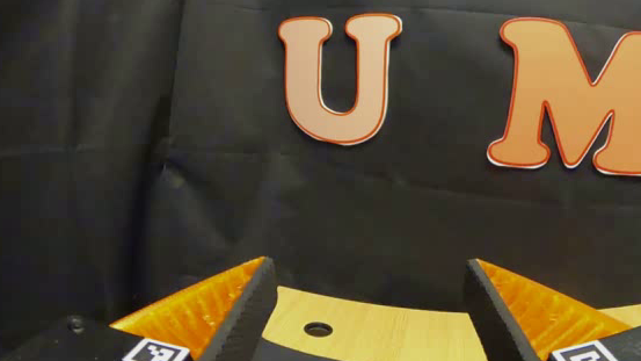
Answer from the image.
What's the depth to pixel (264, 123)? Tell me briefly.
Roughly 92.5 centimetres from the viewpoint.
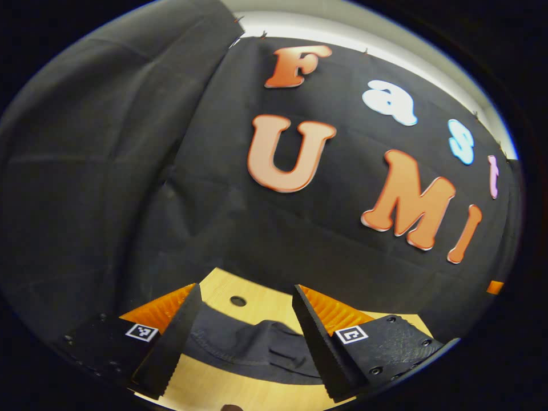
What's the depth to pixel (139, 115)? Tell me briefly.
Roughly 40.4 centimetres from the viewpoint.
